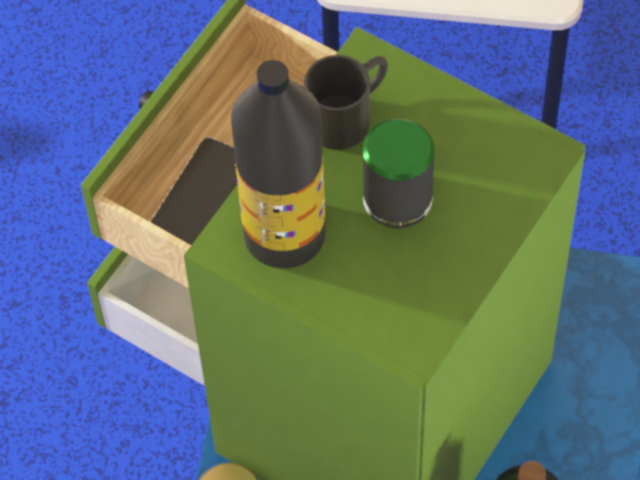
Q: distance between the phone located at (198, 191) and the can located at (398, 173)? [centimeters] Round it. 34 centimeters
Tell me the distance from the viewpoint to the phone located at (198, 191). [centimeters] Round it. 251 centimeters
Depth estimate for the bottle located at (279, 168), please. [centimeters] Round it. 214 centimeters
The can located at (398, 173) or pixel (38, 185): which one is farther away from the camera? Pixel (38, 185)
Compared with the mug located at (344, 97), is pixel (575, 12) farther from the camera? Yes
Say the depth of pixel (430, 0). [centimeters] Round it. 357 centimeters
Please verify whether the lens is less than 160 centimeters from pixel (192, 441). No
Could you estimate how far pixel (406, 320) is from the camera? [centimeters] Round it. 229 centimeters
